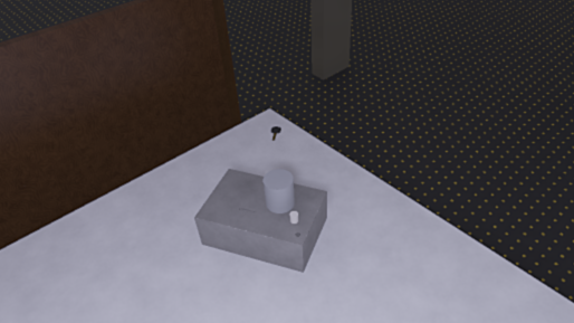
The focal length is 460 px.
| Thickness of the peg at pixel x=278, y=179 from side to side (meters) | 0.051 |
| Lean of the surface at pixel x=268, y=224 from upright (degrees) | 90 |
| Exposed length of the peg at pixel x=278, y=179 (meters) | 0.057 |
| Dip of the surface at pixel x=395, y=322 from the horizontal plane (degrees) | 0 |
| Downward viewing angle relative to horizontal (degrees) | 41 |
